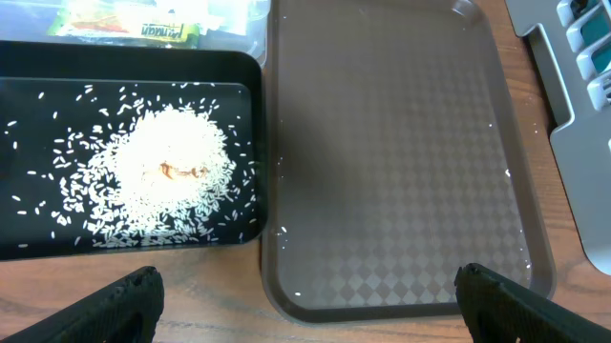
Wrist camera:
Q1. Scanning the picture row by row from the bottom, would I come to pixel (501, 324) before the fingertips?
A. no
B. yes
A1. B. yes

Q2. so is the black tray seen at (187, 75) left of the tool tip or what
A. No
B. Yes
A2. B. Yes

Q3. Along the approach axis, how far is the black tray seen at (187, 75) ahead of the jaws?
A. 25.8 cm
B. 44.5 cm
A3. A. 25.8 cm

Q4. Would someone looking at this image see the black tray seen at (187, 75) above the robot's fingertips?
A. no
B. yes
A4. B. yes

